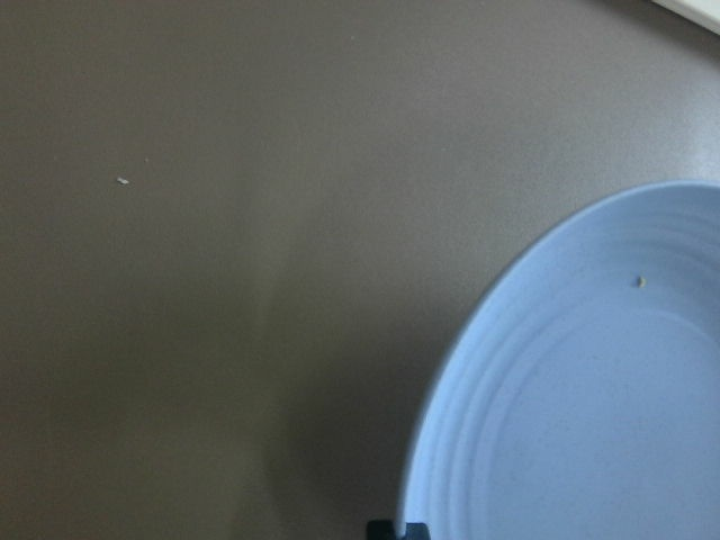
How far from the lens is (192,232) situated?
0.631ft

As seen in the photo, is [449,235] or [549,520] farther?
[449,235]

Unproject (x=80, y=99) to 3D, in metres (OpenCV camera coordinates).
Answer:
(-0.099, -0.061, 0.184)

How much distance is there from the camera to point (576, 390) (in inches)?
7.05

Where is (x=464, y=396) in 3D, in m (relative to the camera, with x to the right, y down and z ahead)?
(0.033, 0.039, 0.165)

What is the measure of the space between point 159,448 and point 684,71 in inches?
12.48

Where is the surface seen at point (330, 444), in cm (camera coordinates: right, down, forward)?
(-1.2, 6.7, 20.4)

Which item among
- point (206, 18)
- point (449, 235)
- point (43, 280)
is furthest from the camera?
point (449, 235)

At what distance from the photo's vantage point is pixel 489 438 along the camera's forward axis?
0.171 metres

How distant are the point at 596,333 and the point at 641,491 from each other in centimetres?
6.0

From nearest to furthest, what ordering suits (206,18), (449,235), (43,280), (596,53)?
(43,280), (206,18), (449,235), (596,53)

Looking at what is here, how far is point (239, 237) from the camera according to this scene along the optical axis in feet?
0.648

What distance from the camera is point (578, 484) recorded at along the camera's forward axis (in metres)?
0.180

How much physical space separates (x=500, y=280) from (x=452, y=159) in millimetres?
86

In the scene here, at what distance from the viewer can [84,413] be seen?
176 mm

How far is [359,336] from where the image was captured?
0.692 ft

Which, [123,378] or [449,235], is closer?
[123,378]

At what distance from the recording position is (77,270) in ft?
0.588

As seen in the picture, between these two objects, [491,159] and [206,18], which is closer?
[206,18]

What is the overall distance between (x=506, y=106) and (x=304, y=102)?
96 millimetres

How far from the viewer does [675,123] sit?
0.278 metres

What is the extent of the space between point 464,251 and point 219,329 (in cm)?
10.8

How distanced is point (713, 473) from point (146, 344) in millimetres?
213
